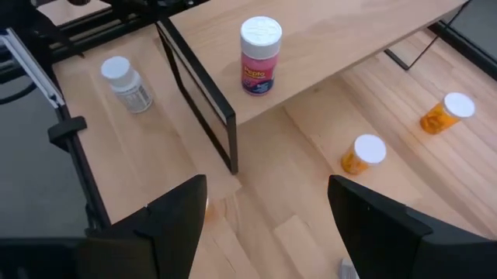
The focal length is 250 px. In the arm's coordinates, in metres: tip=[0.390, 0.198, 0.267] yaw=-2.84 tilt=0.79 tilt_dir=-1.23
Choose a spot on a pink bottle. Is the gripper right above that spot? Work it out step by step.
Pink bottle: pixel (261, 32)
Where the gripper would land: (260, 235)
Error right in the image ≈ 0.000 m
Error up in the image ≈ 0.158 m
Image right, in the arm's axes = (cos(yaw), sin(yaw)) = (cos(-2.84), sin(-2.84)) = (-0.955, -0.297)
Image up, in the arm's axes = (-sin(yaw), cos(yaw)) = (0.297, -0.955)
Move = error right · image right + error up · image up = 0.000 · (-0.955, -0.297) + 0.158 · (0.297, -0.955) = (0.047, -0.151) m
Goal = tip + move = (0.390, 0.198) + (0.047, -0.151) = (0.437, 0.047) m
Length of the move = √(0.047² + (-0.151)²) = 0.158 m
Lined up (within 0.02 m)? 0.158 ≥ 0.02, so no
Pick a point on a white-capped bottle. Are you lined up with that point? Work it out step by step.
White-capped bottle: pixel (119, 74)
Where the gripper would land: (260, 235)
Error right in the image ≈ -0.207 m
Error up in the image ≈ 0.217 m
Image right, in the arm's axes = (cos(yaw), sin(yaw)) = (cos(-2.84), sin(-2.84)) = (-0.955, -0.297)
Image up, in the arm's axes = (-sin(yaw), cos(yaw)) = (0.297, -0.955)
Move = error right · image right + error up · image up = -0.207 · (-0.955, -0.297) + 0.217 · (0.297, -0.955) = (0.262, -0.146) m
Goal = tip + move = (0.390, 0.198) + (0.262, -0.146) = (0.652, 0.052) m
Length of the move = √(0.262² + (-0.146)²) = 0.300 m
Lined up (within 0.02 m)? 0.300 ≥ 0.02, so no
